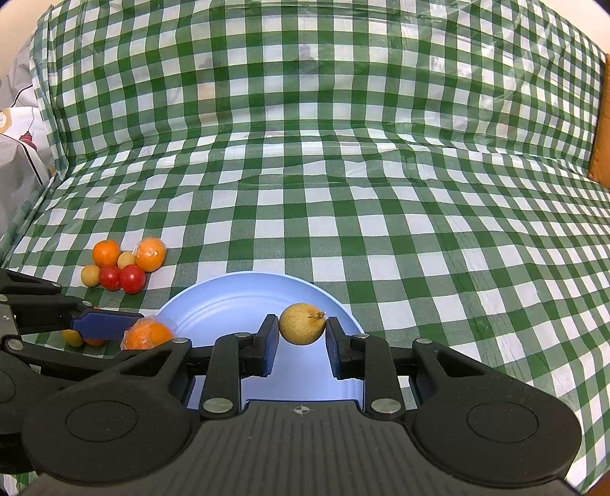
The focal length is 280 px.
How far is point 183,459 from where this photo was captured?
3.9 centimetres

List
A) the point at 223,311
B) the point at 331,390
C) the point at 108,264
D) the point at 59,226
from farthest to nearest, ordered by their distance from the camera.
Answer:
the point at 59,226 > the point at 108,264 > the point at 223,311 > the point at 331,390

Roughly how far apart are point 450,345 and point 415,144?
35.7 cm

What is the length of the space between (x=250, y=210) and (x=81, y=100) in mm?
459

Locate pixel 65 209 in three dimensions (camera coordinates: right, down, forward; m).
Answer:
(-0.399, -0.077, 0.350)

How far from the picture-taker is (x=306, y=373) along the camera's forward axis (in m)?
0.219

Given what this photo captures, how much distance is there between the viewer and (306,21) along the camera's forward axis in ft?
1.206

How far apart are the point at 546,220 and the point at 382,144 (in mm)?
330

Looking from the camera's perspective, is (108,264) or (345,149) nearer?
(108,264)

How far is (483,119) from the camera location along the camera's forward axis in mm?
459

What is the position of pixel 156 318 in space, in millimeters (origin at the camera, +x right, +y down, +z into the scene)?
(-129, 56, 223)

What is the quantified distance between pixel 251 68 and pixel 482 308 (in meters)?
0.501

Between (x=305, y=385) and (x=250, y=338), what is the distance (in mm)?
133

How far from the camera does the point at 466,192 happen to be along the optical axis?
38.8 cm

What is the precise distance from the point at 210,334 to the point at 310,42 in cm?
47.3

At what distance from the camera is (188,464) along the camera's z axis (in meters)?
0.037

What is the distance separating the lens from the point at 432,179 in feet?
1.318

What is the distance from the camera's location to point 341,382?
21.0 cm

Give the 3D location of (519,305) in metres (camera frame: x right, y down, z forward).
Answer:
(0.251, 0.058, 0.256)

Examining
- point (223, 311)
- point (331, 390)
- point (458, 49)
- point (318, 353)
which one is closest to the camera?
point (331, 390)

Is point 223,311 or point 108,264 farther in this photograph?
point 108,264

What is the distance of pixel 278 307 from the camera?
0.256 meters
